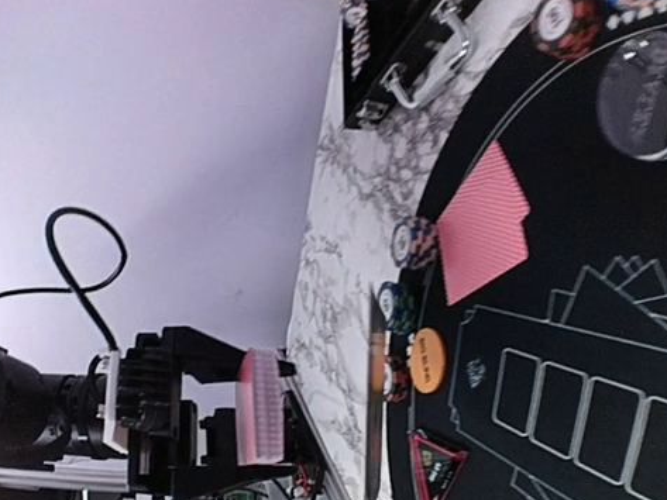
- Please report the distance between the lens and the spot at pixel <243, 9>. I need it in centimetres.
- about 66.2 centimetres
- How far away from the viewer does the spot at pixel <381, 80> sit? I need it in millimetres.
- about 425 millimetres
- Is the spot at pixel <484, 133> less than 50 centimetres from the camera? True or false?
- true
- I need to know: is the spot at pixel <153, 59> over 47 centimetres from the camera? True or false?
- true
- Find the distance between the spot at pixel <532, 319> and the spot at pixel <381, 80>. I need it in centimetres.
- about 26.7 centimetres
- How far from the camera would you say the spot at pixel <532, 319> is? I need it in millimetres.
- about 253 millimetres
